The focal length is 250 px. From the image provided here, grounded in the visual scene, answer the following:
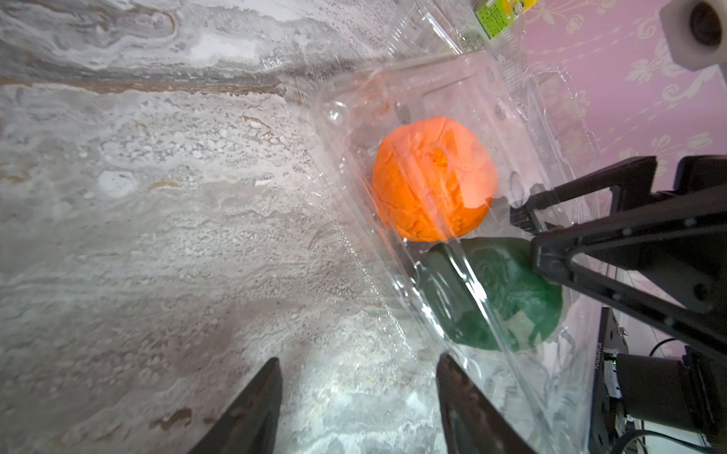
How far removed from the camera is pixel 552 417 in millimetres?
230

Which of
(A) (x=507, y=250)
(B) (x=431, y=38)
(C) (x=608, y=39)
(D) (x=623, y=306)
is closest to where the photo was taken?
(D) (x=623, y=306)

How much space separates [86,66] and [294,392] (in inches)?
5.86

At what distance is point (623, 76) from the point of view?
1.394 feet

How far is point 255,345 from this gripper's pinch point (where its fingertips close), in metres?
0.05

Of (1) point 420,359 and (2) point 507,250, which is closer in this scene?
(2) point 507,250

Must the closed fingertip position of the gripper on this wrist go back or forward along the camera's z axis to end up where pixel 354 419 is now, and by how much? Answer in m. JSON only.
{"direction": "forward", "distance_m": 0.031}

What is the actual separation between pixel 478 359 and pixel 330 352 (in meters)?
0.12

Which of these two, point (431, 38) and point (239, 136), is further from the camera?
point (431, 38)

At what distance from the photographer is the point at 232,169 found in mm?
121

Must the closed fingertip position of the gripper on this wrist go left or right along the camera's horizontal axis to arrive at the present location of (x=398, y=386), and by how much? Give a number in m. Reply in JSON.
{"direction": "right", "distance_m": 0.021}

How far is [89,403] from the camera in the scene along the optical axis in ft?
0.26

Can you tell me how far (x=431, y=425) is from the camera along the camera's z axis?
0.500 feet

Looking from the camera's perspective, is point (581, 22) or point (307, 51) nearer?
point (307, 51)

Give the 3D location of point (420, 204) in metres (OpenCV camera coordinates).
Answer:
(0.029, -0.008, 0.123)

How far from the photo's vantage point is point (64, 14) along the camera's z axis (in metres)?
0.10

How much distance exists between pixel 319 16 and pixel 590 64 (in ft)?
1.71

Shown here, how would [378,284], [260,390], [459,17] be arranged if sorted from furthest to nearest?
1. [459,17]
2. [378,284]
3. [260,390]

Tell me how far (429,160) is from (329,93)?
8.4 centimetres

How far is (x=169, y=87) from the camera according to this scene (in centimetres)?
11.3

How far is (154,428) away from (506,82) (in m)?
0.47

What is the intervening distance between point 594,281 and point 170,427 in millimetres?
171

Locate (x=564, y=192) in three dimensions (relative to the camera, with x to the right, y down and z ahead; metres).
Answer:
(0.134, -0.019, 0.168)

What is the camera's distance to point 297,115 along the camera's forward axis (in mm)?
148

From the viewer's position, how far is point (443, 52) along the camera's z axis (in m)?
0.27

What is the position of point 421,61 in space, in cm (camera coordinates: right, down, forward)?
(5.7, -14.2, 24.0)

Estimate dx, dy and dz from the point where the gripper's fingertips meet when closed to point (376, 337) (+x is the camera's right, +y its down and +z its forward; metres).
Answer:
(0.009, 0.010, 0.049)
